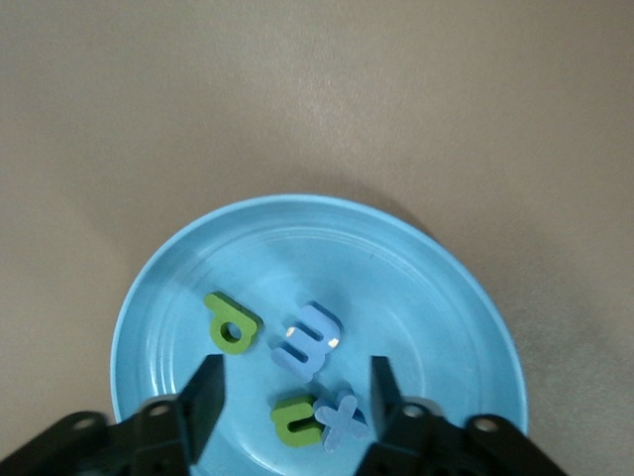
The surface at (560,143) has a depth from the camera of 16.8 cm.
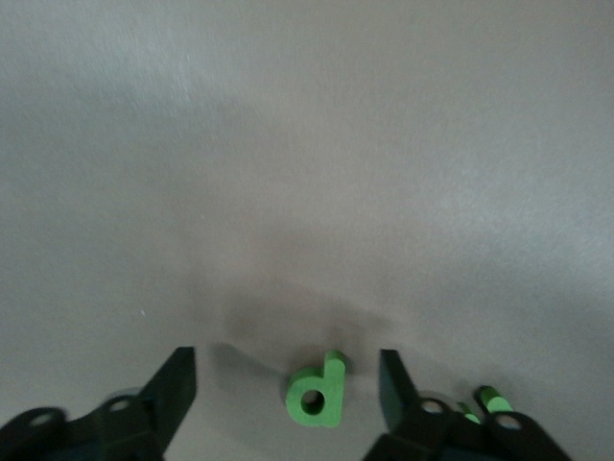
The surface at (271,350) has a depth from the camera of 16.2 cm.
